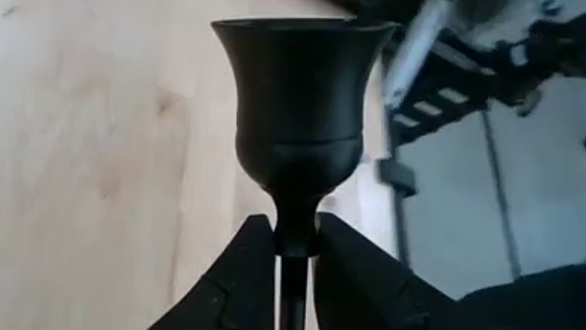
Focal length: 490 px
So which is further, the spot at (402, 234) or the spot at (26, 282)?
spot at (402, 234)
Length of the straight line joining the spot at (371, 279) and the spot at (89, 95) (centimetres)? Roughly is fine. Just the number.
32
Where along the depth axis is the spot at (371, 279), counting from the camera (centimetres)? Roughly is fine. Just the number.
8
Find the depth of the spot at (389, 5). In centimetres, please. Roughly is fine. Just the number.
60
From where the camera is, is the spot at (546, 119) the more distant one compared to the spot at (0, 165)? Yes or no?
yes
